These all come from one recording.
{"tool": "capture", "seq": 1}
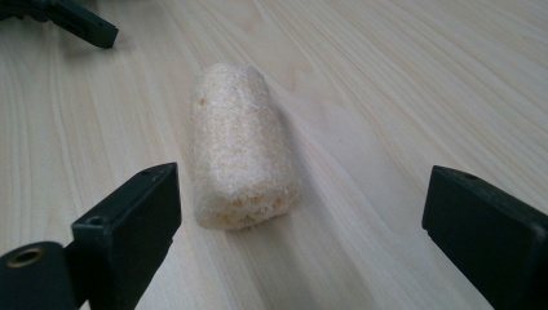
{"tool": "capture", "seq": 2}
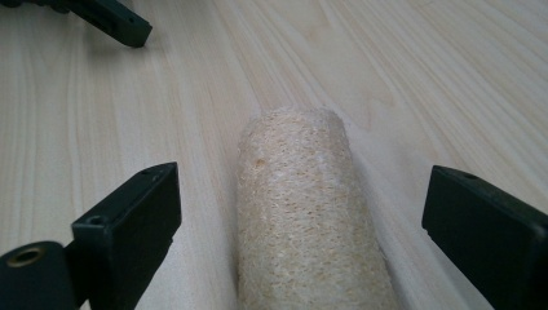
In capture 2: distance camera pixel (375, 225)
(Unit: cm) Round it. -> 13
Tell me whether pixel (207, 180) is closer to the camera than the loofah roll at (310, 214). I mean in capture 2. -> No
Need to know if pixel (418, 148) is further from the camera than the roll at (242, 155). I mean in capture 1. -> Yes
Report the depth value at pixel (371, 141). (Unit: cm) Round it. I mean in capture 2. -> 15
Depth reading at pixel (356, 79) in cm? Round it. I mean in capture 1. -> 20
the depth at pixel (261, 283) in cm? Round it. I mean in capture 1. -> 14
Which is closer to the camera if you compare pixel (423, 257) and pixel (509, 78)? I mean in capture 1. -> pixel (423, 257)
